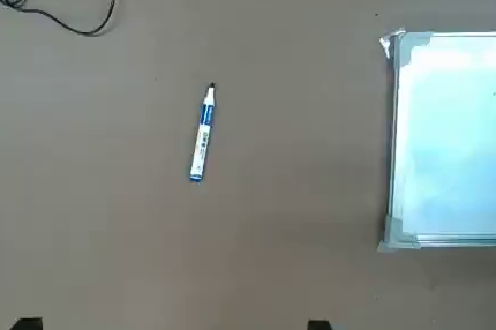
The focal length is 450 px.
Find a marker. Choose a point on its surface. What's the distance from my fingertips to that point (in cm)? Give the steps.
Where the fingertips would meet: at (177, 327), depth ≈ 15.6 cm
Marker: at (202, 132), depth ≈ 61.4 cm
Forward = object depth − fingertip depth = 61.4 − 15.6 = 45.8 cm
Right of the fingertips ≈ 1.0 cm
Down from the fingertips ≈ -11.8 cm
Distance = √(forward² + right² + down²) = √(45.8² + 1.0² + (-11.8)²) = 47.3 cm
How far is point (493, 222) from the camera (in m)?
0.63
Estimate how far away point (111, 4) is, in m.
0.60
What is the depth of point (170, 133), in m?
0.63
